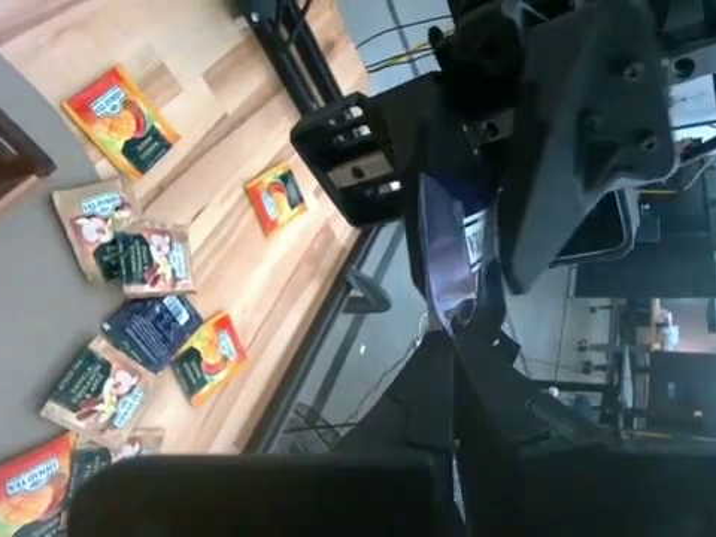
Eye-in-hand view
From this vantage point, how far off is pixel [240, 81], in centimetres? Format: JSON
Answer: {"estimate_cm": 53.2}
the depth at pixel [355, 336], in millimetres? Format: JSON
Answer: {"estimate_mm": 2168}
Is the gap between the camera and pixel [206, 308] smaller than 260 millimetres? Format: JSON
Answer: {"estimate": false}
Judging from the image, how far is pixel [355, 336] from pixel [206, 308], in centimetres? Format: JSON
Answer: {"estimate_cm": 170.8}
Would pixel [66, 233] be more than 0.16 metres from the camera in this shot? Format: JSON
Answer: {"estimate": true}
